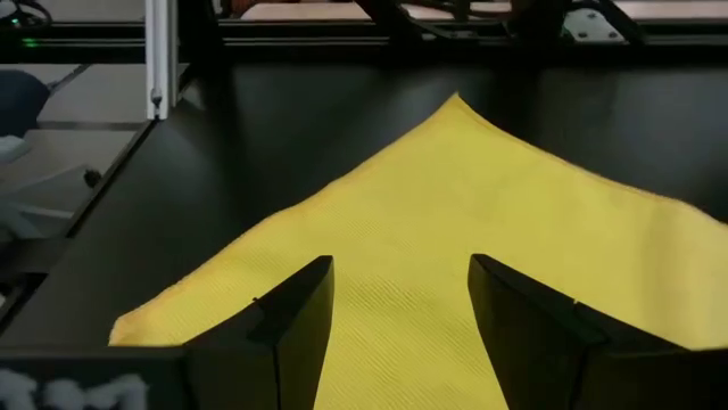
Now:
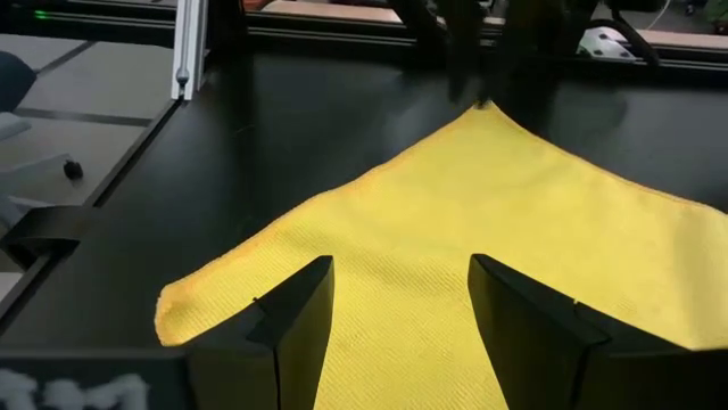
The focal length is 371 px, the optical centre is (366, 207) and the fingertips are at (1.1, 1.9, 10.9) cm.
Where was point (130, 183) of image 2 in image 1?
[102, 211]
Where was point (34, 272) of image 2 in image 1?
[10, 305]
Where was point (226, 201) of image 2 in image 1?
[190, 223]
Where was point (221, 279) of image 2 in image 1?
[174, 308]
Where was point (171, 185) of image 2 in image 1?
[140, 210]
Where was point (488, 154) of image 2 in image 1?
[458, 156]
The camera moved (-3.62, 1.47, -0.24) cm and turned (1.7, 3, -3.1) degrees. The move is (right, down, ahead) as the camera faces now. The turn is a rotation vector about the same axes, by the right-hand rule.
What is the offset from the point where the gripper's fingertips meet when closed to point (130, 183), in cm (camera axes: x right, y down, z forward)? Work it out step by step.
Match in image 1: (102, 211)
Lens distortion: small
With the camera's turn undone = (102, 211) rotated by (-1.7, -3, 3.1) degrees = (71, 207)
Shift in x = 71 − 130 = -59 px
Pixels from centre = 71 − 366 = -295 px
Depth = (focal length × move right − pixels from centre × move ahead) / shift = (371 × (-3.62) − (-295) × (-0.24)) / (-59) = (-1343.02 − 70.8) / (-59) = -1413.82 / (-59) = 24.0 cm
Right of the camera ≈ -15.5 cm
Down from the camera ≈ -1.6 cm
From the fingertips = (right, down, depth) − fingertips = (-15.5, -1.6, 24.0) − (1.1, 1.9, 10.9) = (-16.6, -3.5, 13.1) cm
Between the fingers? no
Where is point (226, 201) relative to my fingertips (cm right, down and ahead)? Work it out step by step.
Match in image 1: (190, 223)
Lens distortion: small
With the camera's turn undone = (190, 223) rotated by (-1.7, -3, 3.1) degrees = (164, 224)
Shift in x = 164 − 226 = -62 px
Pixels from centre = 164 − 366 = -202 px
Depth = (focal length × move right − pixels from centre × move ahead) / shift = (371 × (-3.62) − (-202) × (-0.24)) / (-62) = (-1343.02 − 48.48) / (-62) = -1391.5 / (-62) = 22.4 cm
Right of the camera = (x − centre x) × depth / focal length = (226 − 366) × 22.4 / 371 = -8.5 cm
Down from the camera = (y − centre y) × depth / focal length = (201 − 207) × 22.4 / 371 = -0.4 cm
From the fingertips = (right, down, depth) − fingertips = (-8.5, -0.4, 22.4) − (1.1, 1.9, 10.9) = (-9.6, -2.3, 11.5) cm
Between the fingers? no
